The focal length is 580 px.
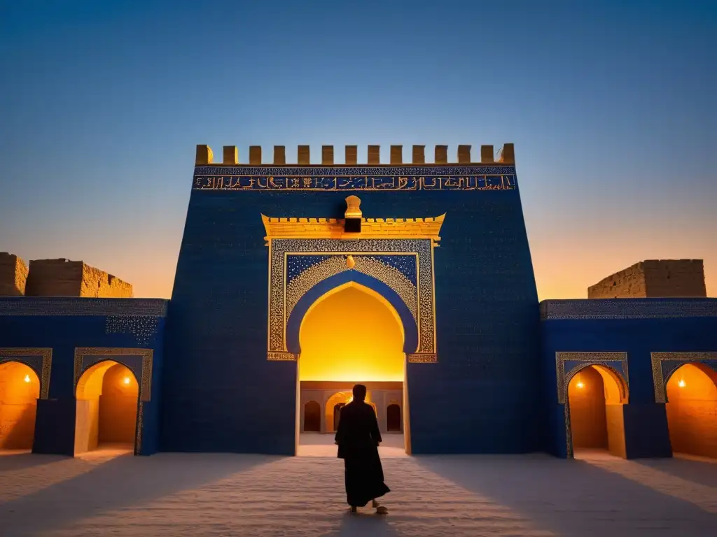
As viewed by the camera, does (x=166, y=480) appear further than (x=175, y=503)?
Yes

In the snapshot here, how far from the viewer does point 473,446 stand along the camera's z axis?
7680mm

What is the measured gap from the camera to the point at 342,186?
8516mm

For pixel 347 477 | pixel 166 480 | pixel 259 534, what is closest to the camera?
pixel 259 534

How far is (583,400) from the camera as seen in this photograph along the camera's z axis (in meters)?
8.53

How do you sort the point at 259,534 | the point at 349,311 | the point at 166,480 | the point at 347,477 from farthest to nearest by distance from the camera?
the point at 349,311 → the point at 166,480 → the point at 347,477 → the point at 259,534

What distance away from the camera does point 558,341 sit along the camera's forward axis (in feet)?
25.0

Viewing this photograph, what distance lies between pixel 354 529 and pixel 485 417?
4.21 meters

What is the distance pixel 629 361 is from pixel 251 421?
501 cm

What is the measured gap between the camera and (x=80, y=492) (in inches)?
201

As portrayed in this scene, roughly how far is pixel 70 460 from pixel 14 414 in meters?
1.84

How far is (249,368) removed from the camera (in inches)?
311

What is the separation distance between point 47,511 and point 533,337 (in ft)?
19.8

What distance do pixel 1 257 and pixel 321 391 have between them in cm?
553

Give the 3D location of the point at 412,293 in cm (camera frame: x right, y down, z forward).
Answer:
(76, 35, 807)

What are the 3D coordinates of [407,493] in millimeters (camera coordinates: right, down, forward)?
(436, 1996, 5121)

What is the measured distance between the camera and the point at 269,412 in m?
7.78

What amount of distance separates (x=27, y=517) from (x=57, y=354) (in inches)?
148

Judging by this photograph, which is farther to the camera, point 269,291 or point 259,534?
point 269,291

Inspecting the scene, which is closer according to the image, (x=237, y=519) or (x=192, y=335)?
(x=237, y=519)

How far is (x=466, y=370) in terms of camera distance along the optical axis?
7.85 metres

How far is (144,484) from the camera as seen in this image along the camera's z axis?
5461 mm

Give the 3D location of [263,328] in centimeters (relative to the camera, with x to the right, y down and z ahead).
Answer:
(-131, 84, 800)
